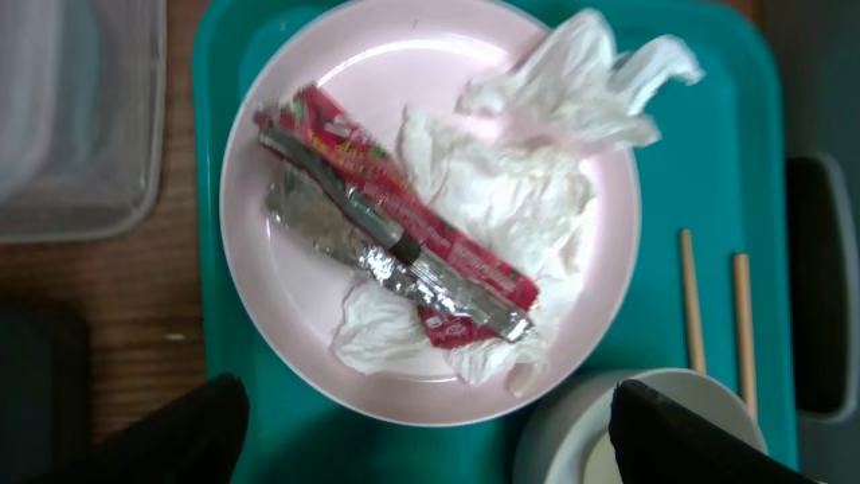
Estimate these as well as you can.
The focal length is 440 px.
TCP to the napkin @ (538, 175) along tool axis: 136 mm
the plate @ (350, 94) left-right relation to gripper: left
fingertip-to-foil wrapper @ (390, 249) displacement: left: 13 mm, up: 4 mm, forward: 63 mm
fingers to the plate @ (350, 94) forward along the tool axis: 128 mm
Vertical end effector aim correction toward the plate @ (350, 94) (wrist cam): up
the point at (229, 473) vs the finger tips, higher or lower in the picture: lower
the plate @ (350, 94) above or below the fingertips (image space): above
